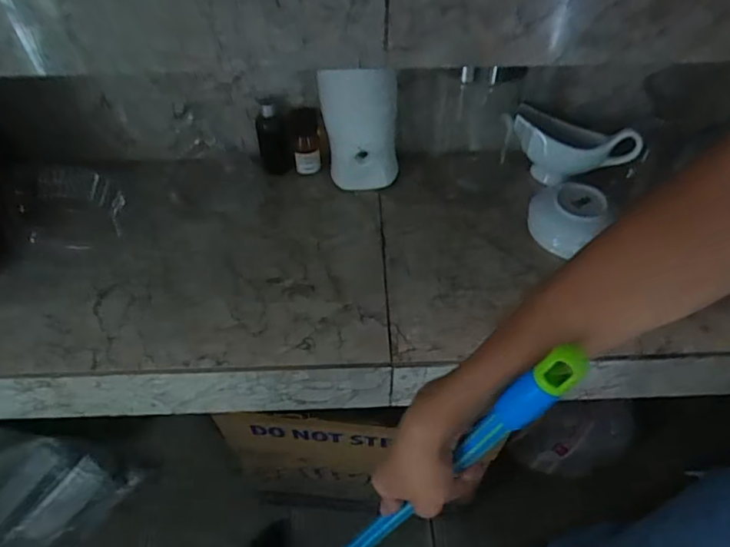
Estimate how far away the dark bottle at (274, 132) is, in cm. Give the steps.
Endpoints: (265, 98), (279, 175)
Physical span ≈ 9.6 cm
Apparent span = √((279 − 265)² + (175 − 98)²) = 78 px
Focal length ≈ 540 px
Distance from the camera = focal length × physical span ÷ apparent span = 540 × 9.6 ÷ 78 = 66.5 cm
